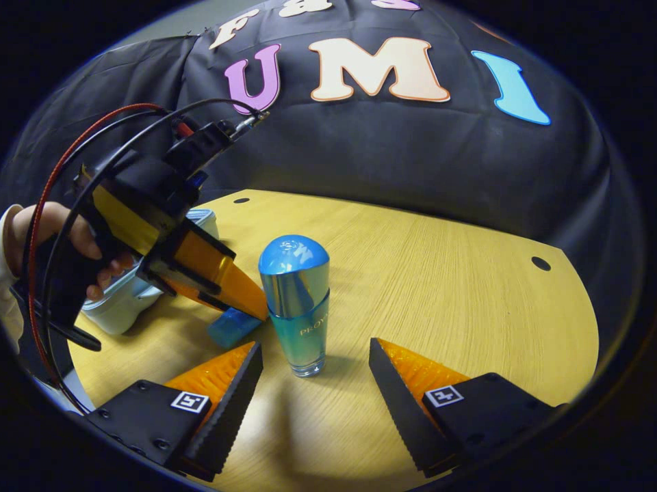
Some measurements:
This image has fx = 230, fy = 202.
Q1. Answer this for the image: the surface at <309, 187> closer to the camera than the blue-capped teal bottle at <297, 307>? Reply YES or NO.
A1. NO

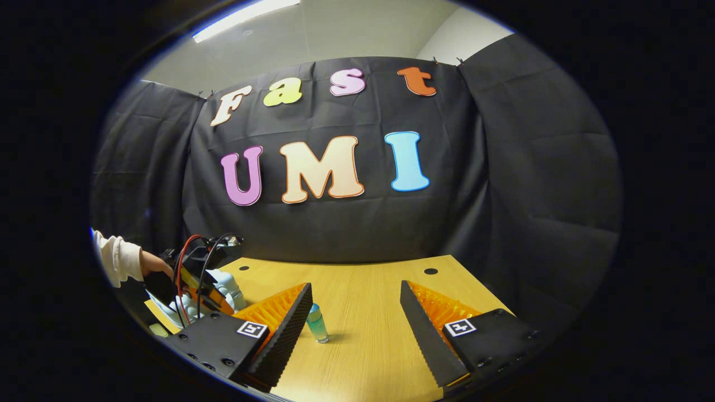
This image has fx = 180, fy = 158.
Q2. Answer this for the image: the tube at <317, 324> closer to the camera than the suitcase at <226, 285>? Reply YES or NO.
A2. YES

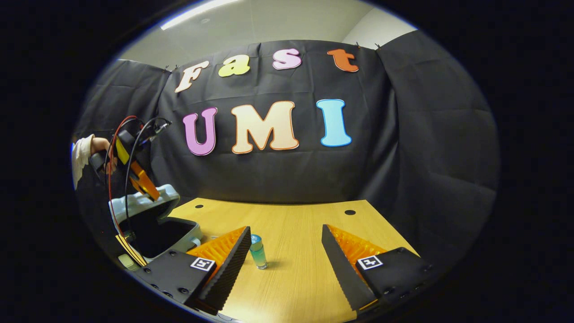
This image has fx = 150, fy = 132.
Q3. Answer this for the image: the surface at <315, 214> closer to the camera than the wooden table at <296, 233>? Reply YES or NO.
A3. NO

